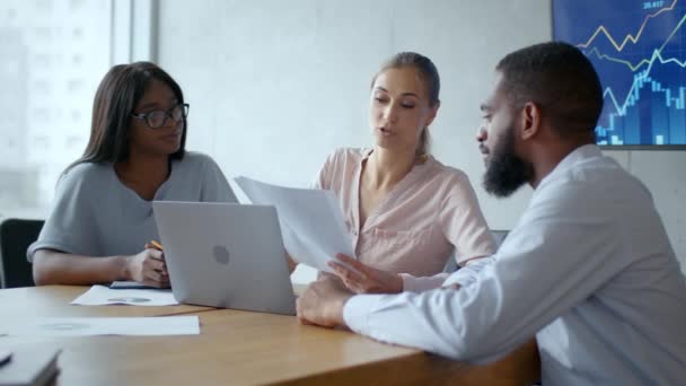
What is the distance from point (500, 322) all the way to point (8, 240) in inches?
66.6

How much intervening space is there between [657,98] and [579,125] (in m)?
1.36

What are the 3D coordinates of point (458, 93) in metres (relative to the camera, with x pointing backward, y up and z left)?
(-3.22, 0.42, -0.48)

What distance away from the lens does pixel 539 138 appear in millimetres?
1460

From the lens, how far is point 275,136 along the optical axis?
13.0ft

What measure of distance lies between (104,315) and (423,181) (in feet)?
3.08

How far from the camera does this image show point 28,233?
7.72ft

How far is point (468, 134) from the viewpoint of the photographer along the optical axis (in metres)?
3.19

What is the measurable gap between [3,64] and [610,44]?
2.99 metres

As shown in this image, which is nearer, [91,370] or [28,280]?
[91,370]

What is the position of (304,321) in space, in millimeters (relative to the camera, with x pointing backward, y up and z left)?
(-1501, -248, 75)

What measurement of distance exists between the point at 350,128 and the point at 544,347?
91.4 inches

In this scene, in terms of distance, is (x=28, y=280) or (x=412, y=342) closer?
(x=412, y=342)

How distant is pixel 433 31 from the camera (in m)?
3.33

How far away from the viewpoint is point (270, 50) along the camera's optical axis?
4016mm

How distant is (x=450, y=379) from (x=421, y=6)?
2383mm

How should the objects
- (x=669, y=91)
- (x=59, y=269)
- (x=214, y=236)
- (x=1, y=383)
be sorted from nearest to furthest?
(x=1, y=383) < (x=214, y=236) < (x=59, y=269) < (x=669, y=91)

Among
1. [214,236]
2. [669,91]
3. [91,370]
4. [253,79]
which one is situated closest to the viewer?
[91,370]

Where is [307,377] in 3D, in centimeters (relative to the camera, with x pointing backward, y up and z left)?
(-106, -25, 5)

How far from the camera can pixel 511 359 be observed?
1.40 metres

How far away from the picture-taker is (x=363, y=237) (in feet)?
6.89

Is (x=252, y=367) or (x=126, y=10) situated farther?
(x=126, y=10)

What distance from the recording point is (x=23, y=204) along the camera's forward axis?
4.07m
